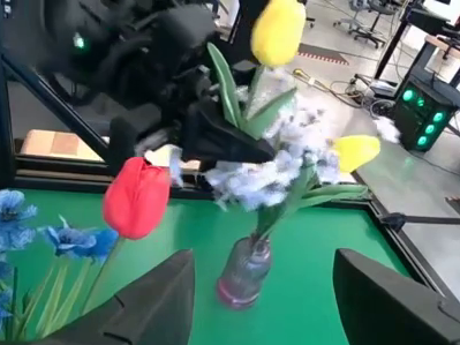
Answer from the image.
in gripper frame, up/down to the long green leaves near (228, 94)?
Up by 3.2 centimetres.
how far the small purple vase near (244, 271) from gripper fingers
40.1 centimetres.
What is the lateral distance, with direction, from the gripper tips to the long green leaves near (228, 94)?
Left by 1.0 centimetres.
How far ahead of your fingertips is the long green leaves near (228, 94), counting only the way the gripper faces?
22.8 centimetres.
